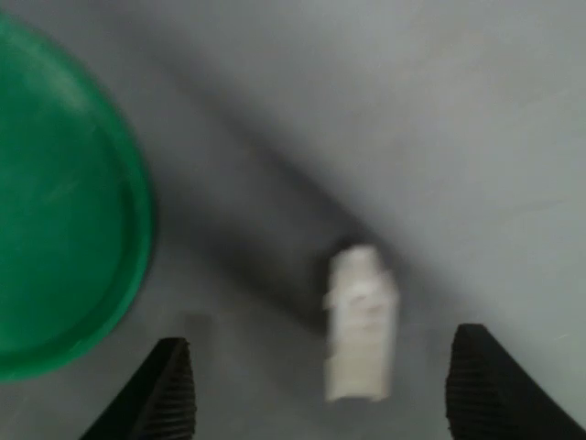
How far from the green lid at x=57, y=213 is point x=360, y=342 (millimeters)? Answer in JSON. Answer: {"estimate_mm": 75}
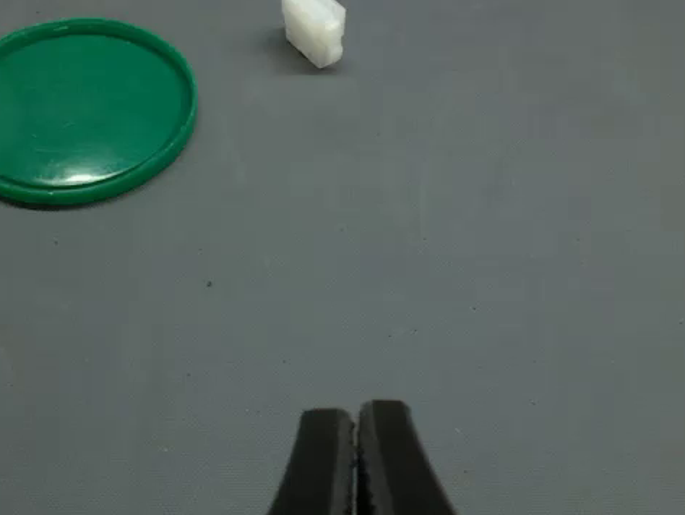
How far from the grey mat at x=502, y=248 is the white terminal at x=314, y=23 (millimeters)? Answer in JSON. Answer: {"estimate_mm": 109}
